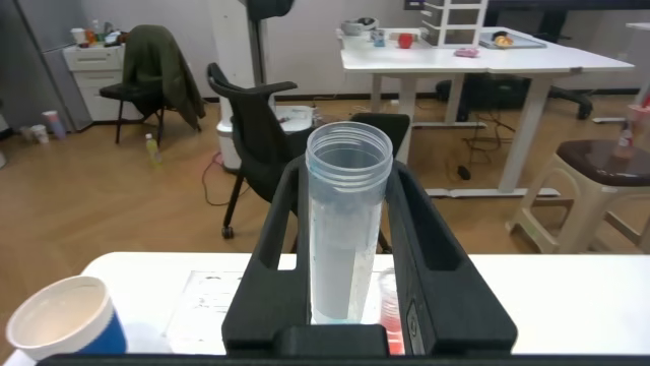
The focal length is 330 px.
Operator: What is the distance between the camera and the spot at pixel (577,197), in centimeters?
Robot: 117 cm
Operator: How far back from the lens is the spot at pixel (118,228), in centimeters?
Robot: 163 cm
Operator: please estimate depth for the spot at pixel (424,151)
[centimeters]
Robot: 225 cm
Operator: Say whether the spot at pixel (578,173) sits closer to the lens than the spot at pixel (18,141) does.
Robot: yes
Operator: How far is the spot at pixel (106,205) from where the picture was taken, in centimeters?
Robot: 179 cm
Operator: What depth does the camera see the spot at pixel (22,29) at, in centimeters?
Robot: 223 cm
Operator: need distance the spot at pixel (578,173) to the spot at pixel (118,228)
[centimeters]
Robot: 201 cm
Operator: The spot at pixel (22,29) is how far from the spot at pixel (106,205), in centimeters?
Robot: 152 cm
